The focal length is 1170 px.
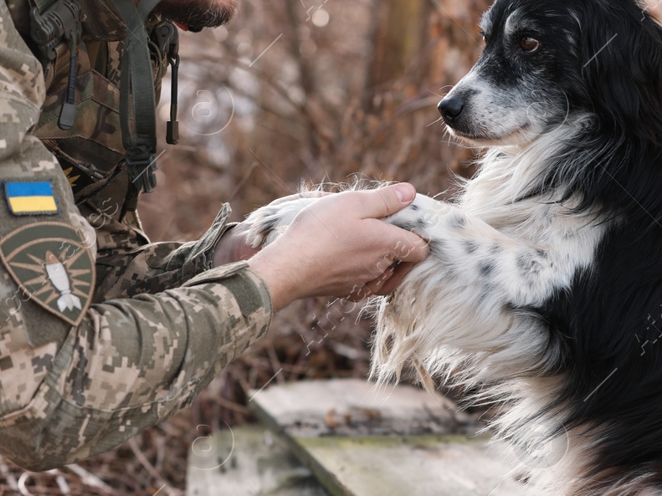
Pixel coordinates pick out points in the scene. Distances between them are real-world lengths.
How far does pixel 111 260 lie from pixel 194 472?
5.60 ft

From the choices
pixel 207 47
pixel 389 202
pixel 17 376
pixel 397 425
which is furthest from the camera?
pixel 207 47

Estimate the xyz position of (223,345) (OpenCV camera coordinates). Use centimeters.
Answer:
(-20, 18, 220)

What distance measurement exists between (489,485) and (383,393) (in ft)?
3.70

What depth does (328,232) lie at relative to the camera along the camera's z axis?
7.85 feet

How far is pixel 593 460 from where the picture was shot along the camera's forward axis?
277 centimetres

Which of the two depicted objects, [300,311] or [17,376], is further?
[300,311]

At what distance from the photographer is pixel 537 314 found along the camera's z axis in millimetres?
2725

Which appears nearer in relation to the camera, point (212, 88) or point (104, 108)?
point (104, 108)

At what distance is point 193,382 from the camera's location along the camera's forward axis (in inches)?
85.8

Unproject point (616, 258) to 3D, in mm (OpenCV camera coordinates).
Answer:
(674, 24, 2737)

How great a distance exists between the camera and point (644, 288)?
105 inches

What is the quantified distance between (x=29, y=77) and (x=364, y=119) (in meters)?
4.32

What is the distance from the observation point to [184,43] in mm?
8620

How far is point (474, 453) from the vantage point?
424 centimetres

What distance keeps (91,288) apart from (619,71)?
1462 millimetres

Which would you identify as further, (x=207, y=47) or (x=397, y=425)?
(x=207, y=47)

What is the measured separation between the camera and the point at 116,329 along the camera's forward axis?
213 cm

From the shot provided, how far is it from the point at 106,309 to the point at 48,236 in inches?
7.8

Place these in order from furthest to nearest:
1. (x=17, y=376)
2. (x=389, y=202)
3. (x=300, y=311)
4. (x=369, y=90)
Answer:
1. (x=369, y=90)
2. (x=300, y=311)
3. (x=389, y=202)
4. (x=17, y=376)

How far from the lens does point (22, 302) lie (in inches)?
80.0

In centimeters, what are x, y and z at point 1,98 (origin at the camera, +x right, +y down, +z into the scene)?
(-57, -26, 207)

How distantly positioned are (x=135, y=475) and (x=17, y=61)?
3103 millimetres
